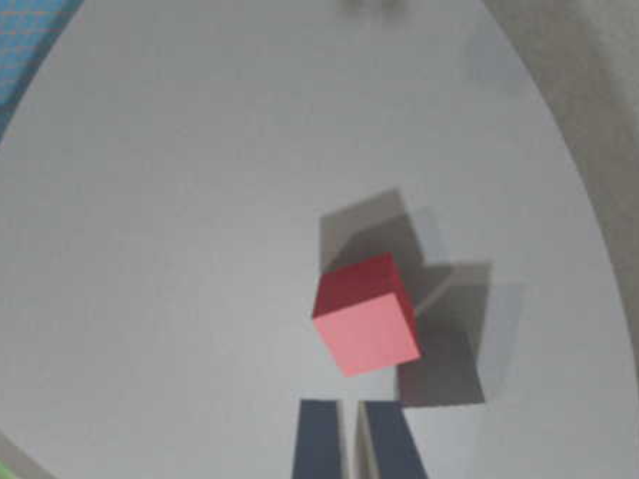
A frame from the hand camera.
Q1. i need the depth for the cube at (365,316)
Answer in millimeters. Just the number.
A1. 187

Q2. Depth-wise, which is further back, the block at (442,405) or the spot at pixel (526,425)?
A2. spot at pixel (526,425)

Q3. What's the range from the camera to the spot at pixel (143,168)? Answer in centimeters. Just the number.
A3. 21.2

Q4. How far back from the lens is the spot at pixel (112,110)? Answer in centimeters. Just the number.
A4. 19.8

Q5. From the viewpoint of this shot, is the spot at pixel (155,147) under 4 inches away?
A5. Nope.

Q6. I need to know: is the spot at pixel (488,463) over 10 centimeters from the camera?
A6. Yep.

